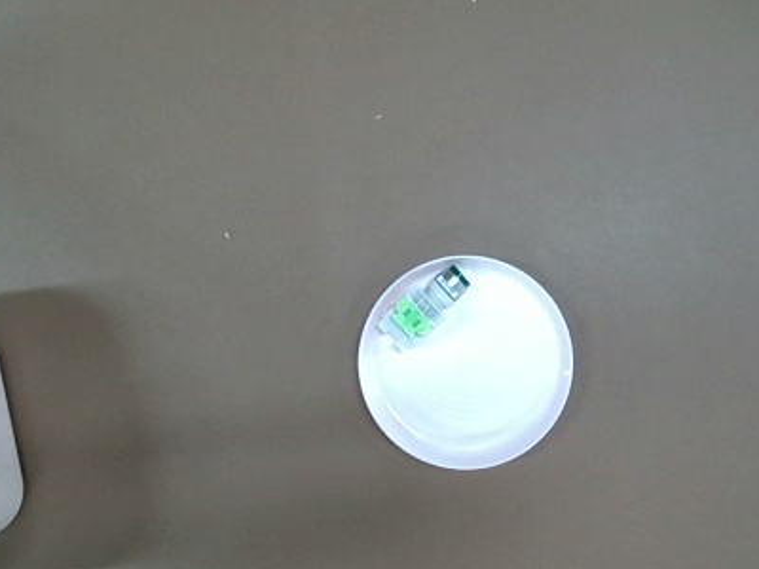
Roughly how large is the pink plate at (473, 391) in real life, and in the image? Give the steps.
Physical size ≈ 18.5 cm
Edge pixels: (389, 439), (541, 287)
Size in the image = sqrt((541 - 389)^2 + (439 - 287)^2) = 215 px
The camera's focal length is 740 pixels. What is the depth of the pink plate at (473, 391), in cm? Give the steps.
Distance from the camera = focal length * physical size / size in the image = 740 * 18.5 / 215 = 63.7 cm
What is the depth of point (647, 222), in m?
0.635
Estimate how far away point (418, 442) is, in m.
0.644
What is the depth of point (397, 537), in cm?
66.2
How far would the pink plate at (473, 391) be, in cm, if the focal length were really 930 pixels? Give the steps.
Distance from the camera = focal length * physical size / size in the image = 930 * 18.5 / 215 = 80.0 cm
